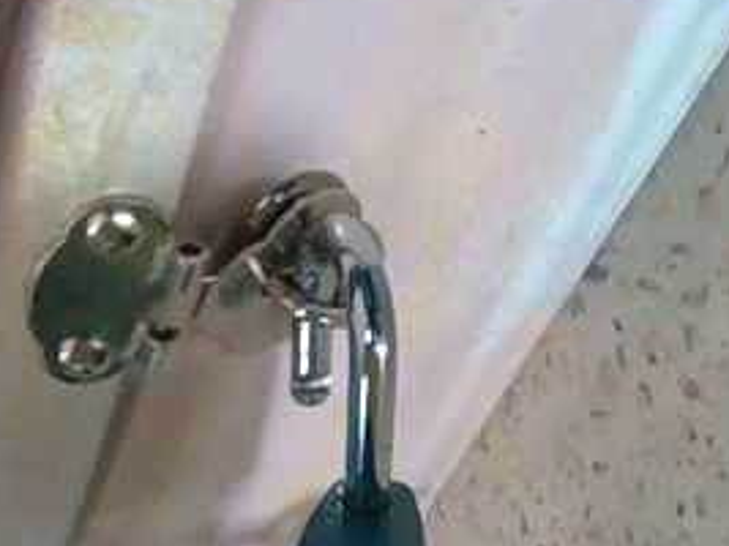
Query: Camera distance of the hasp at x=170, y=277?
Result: 9.5 centimetres
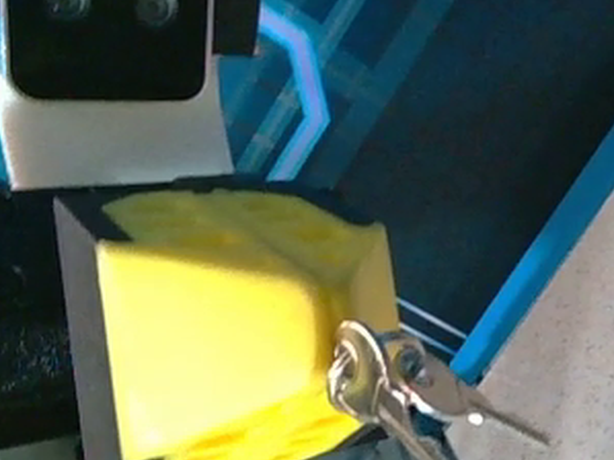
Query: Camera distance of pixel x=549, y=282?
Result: 61.1 centimetres
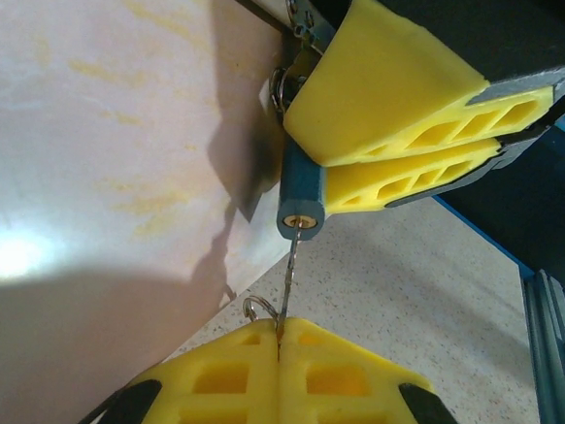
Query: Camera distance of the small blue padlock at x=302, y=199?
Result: 8.1 centimetres
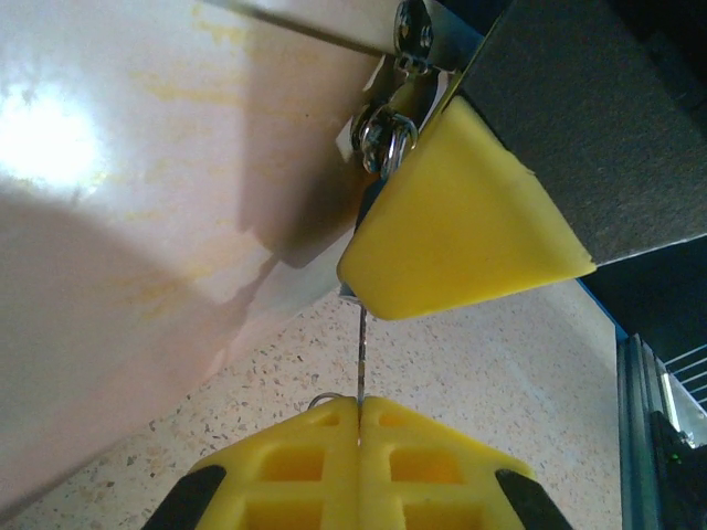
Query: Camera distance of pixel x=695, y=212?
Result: 7.0 centimetres
